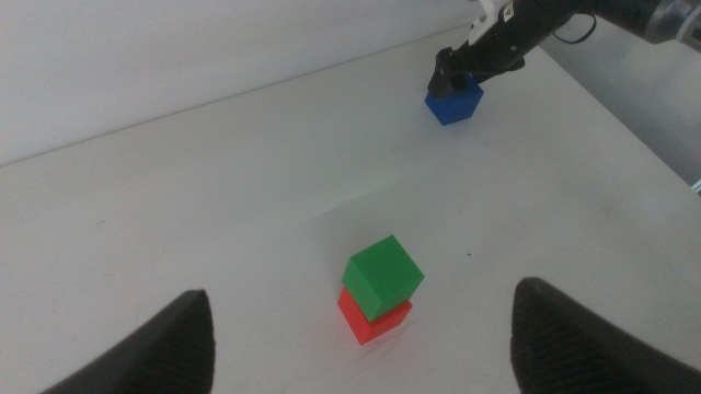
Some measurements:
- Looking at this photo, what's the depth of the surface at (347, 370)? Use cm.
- 49.5 centimeters
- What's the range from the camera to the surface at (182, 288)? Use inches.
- 20.8 inches
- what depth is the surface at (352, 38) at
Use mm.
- 685 millimeters
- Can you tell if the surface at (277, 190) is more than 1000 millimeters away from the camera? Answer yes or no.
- no
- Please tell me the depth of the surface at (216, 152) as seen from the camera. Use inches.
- 25.3 inches
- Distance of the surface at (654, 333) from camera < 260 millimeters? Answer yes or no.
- no
